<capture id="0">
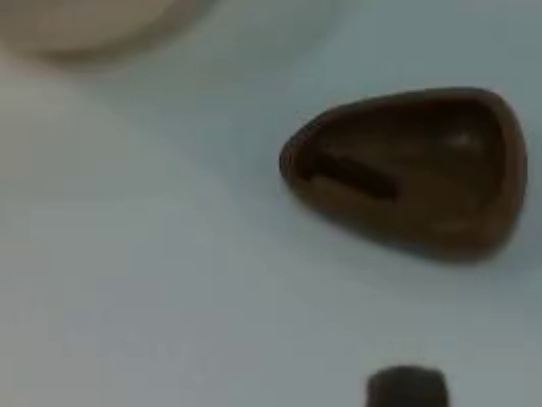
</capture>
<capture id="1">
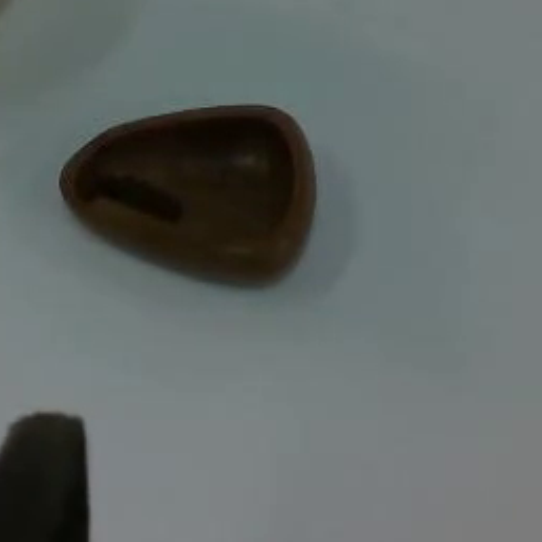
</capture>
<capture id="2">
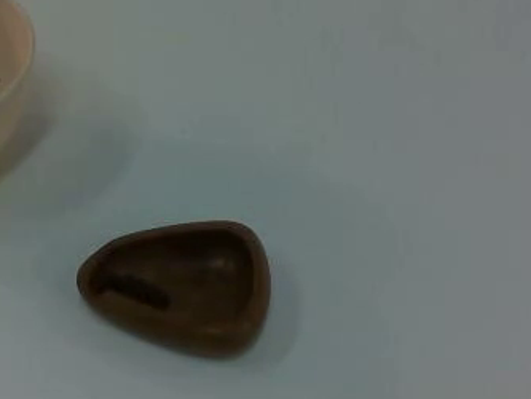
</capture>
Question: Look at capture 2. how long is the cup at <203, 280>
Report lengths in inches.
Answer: 3.7 inches

